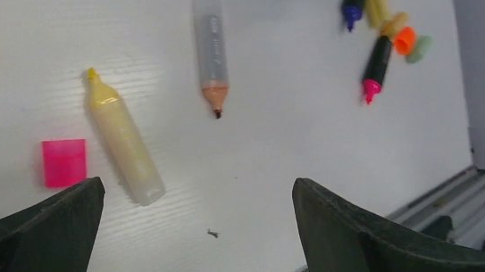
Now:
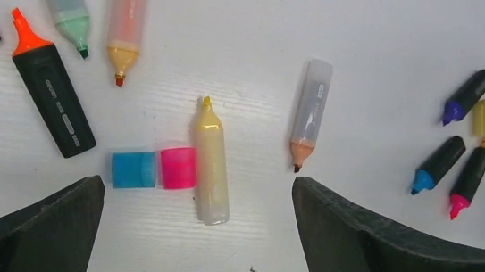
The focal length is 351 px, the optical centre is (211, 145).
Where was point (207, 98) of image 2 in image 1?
[91, 70]
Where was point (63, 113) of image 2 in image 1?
out of view
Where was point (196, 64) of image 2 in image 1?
[64, 35]
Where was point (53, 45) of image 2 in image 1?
out of view
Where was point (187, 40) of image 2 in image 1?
[42, 10]
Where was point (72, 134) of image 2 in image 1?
out of view
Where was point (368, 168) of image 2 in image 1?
[288, 90]
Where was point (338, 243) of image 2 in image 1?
on the gripper
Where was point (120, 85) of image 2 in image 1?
out of view
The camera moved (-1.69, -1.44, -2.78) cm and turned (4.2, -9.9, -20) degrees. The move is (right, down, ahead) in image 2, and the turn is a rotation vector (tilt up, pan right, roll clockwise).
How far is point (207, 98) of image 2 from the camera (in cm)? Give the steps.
In image 1: (91, 70)
Lens distortion: small
With the camera's turn undone = (91, 70) rotated by (-4.2, 9.9, 20) degrees = (182, 74)
Disparity in x = 182 - 207 = -25 px
Pixels from centre = 182 - 211 = -29 px
Depth = (focal length · move right - pixels from centre · move ahead) / disparity = (351 · (-1.69) - (-29) · (-2.78)) / (-25) = (-593.19 - 80.62) / (-25) = -673.81 / (-25) = 27.0 cm
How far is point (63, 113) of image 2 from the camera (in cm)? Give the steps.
In image 1: out of view, so can't triangulate
Depth ≈ 23.0 cm
